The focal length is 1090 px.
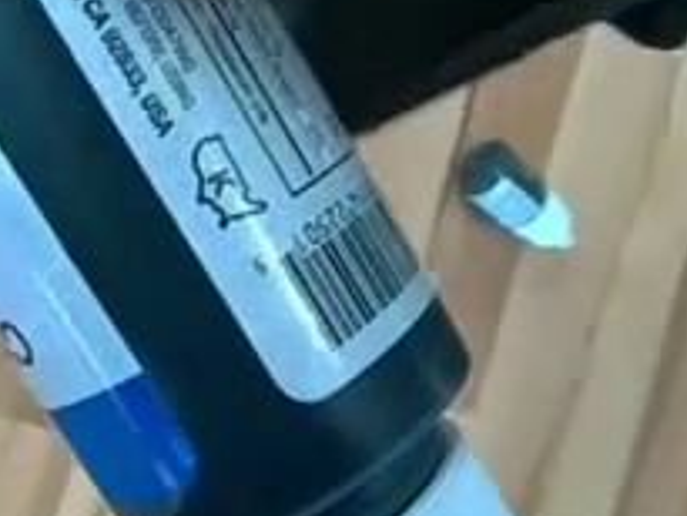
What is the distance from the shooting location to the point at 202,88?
0.260ft

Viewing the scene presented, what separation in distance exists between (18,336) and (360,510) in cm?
3.0

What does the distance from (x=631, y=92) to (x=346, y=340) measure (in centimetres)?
34.4

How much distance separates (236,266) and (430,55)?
0.052 metres

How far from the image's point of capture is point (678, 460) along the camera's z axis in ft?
1.442

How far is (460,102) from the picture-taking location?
34.8 cm

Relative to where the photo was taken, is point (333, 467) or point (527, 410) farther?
point (527, 410)

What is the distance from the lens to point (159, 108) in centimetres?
7.8

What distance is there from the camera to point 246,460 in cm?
8.1

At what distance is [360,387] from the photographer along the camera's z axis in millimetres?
83

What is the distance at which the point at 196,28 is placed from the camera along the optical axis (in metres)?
0.080

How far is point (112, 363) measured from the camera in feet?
0.261

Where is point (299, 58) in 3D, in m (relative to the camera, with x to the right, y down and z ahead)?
(-0.004, -0.015, 0.089)

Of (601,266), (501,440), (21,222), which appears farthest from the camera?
(601,266)

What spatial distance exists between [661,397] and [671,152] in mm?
94

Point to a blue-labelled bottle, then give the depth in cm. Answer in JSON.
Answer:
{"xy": [108, 189], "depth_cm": 7.7}

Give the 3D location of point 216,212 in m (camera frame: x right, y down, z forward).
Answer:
(-0.009, -0.003, 0.079)

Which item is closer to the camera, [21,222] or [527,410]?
[21,222]
